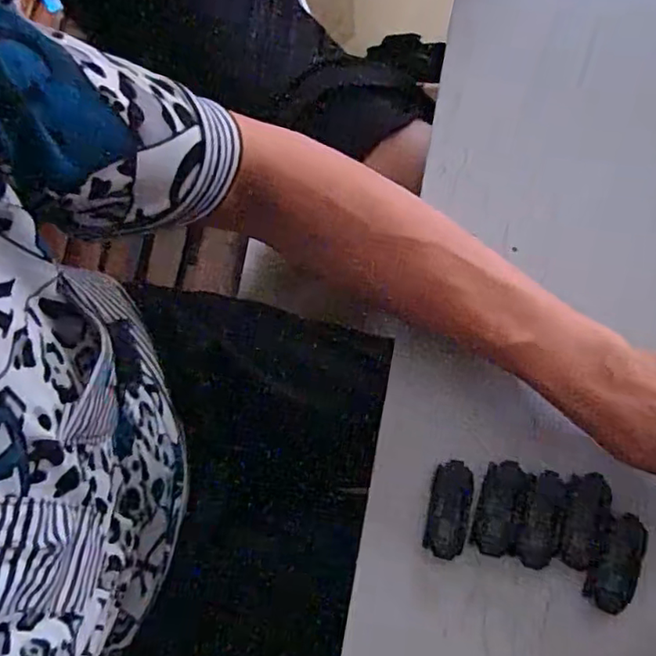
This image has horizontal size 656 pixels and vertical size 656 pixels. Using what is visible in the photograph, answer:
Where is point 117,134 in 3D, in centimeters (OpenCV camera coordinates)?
(-8.4, -7.9, 23.9)

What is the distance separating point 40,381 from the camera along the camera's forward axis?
0.809ft

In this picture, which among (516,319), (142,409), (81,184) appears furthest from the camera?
(142,409)

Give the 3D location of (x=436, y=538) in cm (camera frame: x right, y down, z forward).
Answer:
(6.1, 11.5, 32.4)

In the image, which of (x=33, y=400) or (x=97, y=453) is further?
(x=97, y=453)

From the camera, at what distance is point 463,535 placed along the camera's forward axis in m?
0.323

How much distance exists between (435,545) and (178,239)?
0.316 m

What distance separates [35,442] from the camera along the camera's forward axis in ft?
0.799

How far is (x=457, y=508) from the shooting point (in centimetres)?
32.5

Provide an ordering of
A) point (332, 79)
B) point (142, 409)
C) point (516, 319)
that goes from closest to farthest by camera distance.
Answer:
point (516, 319), point (142, 409), point (332, 79)

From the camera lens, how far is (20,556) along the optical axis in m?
0.240

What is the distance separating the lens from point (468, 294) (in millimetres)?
297

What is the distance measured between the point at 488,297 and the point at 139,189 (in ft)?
0.569

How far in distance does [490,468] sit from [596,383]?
0.080 m

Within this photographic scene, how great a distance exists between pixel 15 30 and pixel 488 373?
0.283 metres

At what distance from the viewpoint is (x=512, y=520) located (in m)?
0.321

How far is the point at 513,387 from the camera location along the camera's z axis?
343mm

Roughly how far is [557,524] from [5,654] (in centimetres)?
26.2

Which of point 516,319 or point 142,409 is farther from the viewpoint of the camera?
point 142,409

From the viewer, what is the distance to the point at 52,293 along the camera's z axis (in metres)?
0.261

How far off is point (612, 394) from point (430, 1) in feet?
2.601

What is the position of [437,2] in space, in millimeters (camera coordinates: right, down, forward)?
(170, -498, 867)

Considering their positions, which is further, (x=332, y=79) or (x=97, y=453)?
(x=332, y=79)
